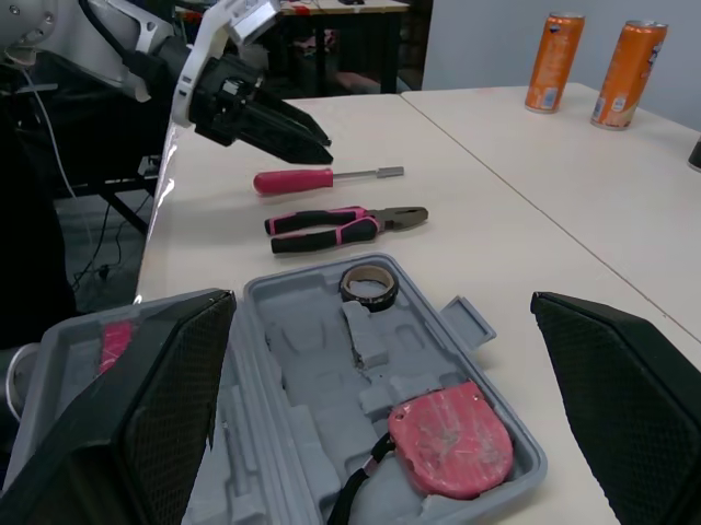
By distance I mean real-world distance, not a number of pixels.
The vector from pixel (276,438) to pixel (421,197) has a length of 30.2 cm.
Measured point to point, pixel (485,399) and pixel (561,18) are 62.9 cm apart.
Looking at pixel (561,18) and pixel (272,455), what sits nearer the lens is pixel (272,455).
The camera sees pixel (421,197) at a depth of 45.4 cm.
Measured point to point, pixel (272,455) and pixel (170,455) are 16.2 cm apart.
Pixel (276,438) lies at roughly 22.4 cm from the camera.
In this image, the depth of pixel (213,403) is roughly 8.8 cm.
